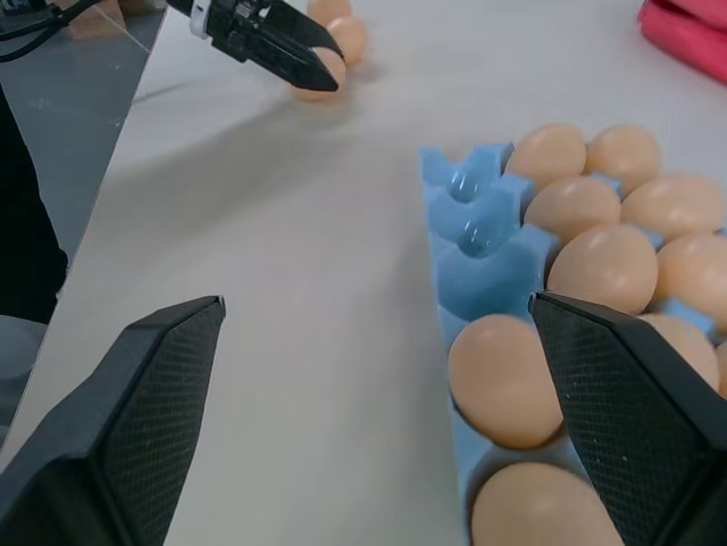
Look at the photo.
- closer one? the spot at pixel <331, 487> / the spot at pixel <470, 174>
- The spot at pixel <331, 487>.
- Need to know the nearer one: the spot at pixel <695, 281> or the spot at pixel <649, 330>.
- The spot at pixel <649, 330>.
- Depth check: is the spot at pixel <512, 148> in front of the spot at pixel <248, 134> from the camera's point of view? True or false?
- True.
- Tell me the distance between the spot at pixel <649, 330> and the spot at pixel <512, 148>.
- Approximately 15.4 centimeters.
